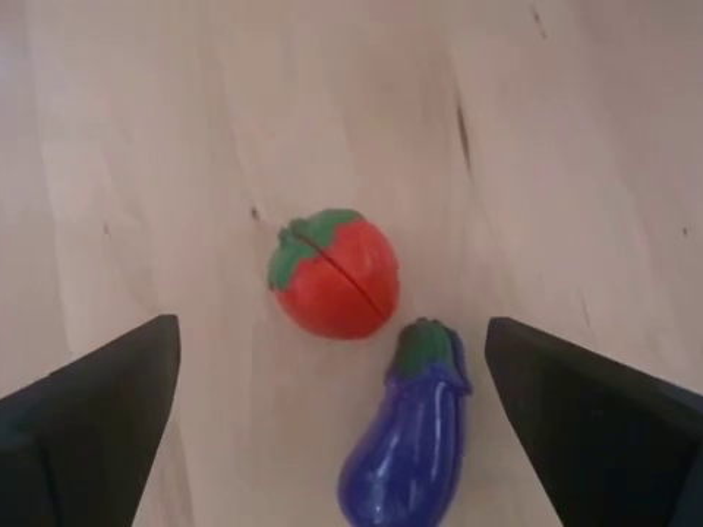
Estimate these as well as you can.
**how far is the eggplant at <402, 470> off the gripper centerline, left or right? Tell me briefly.**
Looks like 2.1 cm right.

**How much approach distance remains between the fingertips and the eggplant at <402, 470>? Tell me briefly.**
Approximately 1.7 cm.

